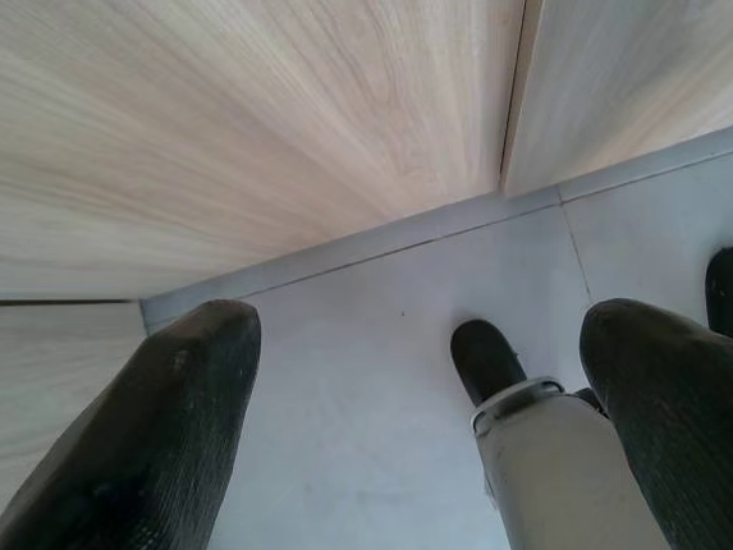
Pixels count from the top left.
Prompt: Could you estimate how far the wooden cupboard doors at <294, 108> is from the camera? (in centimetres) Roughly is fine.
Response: Approximately 26 centimetres.

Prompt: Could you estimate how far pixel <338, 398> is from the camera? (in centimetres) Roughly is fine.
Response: Approximately 67 centimetres.

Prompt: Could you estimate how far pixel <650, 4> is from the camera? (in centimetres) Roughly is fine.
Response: Approximately 23 centimetres.

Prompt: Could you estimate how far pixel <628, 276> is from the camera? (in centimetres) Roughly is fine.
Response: Approximately 60 centimetres.

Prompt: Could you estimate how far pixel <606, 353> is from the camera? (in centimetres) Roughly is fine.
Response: Approximately 9 centimetres.

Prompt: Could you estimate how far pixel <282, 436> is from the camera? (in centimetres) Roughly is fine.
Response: Approximately 69 centimetres.

